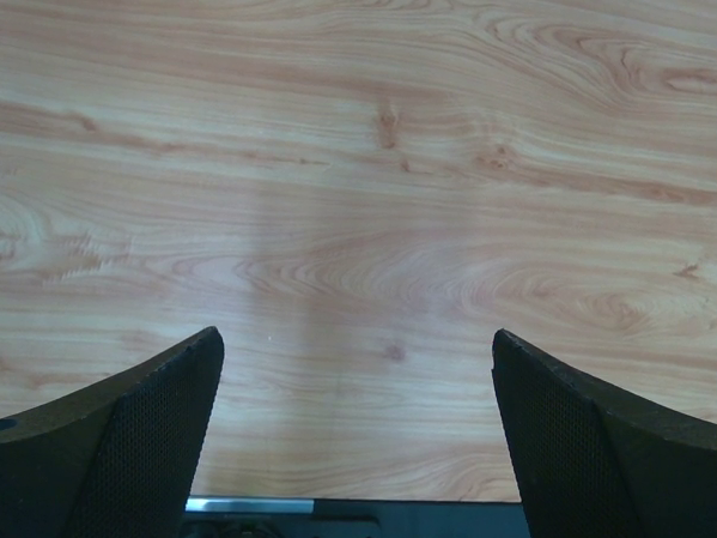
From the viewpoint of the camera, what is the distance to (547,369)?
10.8 cm

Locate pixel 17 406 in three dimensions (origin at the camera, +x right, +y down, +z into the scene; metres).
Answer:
(-0.236, 0.095, 0.317)

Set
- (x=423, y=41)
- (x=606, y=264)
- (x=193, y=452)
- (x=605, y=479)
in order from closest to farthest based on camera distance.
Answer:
(x=605, y=479), (x=193, y=452), (x=423, y=41), (x=606, y=264)

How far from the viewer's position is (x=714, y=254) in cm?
39.4

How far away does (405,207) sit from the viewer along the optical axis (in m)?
0.353

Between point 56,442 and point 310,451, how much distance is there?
0.991ft

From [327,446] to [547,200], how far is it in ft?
0.843

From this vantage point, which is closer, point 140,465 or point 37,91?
point 140,465

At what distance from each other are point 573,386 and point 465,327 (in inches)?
10.65

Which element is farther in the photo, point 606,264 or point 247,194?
point 606,264

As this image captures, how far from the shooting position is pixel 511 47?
362mm

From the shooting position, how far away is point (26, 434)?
0.068 meters

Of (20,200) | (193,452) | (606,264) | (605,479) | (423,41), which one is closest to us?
(605,479)

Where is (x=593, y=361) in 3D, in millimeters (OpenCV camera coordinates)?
(194, 76, 381)

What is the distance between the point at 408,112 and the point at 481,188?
0.081 metres

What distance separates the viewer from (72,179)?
319mm

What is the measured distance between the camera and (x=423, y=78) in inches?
13.88

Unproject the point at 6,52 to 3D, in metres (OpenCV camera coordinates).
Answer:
(-0.234, -0.144, 0.311)

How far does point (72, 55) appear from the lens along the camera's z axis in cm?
31.7

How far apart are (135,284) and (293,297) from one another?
11.1 cm

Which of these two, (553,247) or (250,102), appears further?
(553,247)

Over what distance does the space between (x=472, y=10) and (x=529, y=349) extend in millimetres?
322

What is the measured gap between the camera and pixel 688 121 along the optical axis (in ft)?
1.265
